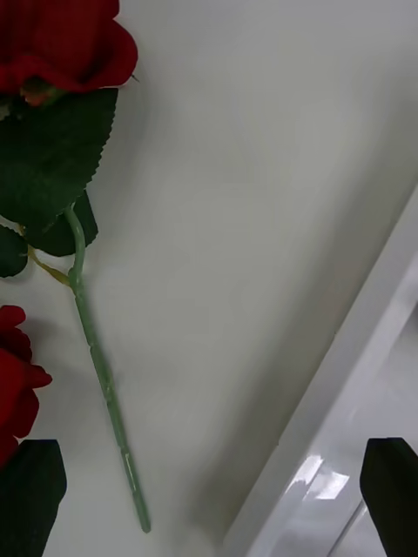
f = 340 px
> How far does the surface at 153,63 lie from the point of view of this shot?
Approximately 15.9 cm.
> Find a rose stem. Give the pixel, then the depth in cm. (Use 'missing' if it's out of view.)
104,391, 19.3 cm
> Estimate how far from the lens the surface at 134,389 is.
Approximately 19.4 cm.
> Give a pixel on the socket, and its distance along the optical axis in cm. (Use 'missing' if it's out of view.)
missing
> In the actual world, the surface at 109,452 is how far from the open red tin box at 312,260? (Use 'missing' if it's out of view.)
missing
